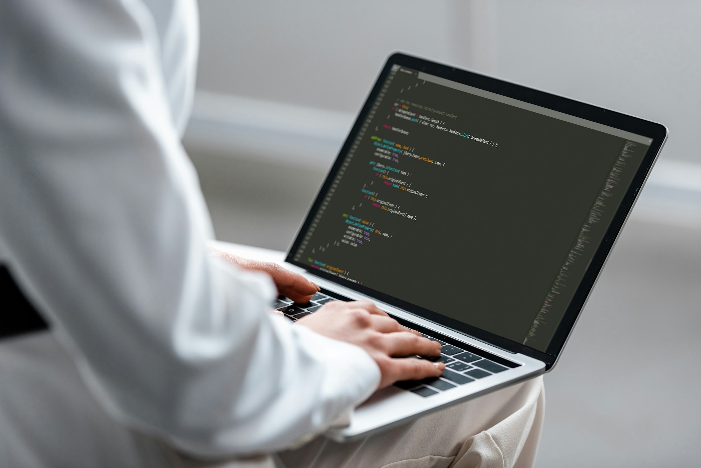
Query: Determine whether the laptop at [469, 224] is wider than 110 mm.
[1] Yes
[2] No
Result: 1
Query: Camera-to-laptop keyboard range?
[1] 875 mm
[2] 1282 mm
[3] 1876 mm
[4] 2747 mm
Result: 1
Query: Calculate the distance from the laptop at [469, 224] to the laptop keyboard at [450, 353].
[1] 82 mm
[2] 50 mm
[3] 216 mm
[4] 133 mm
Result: 4
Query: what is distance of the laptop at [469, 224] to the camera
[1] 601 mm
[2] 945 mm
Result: 2
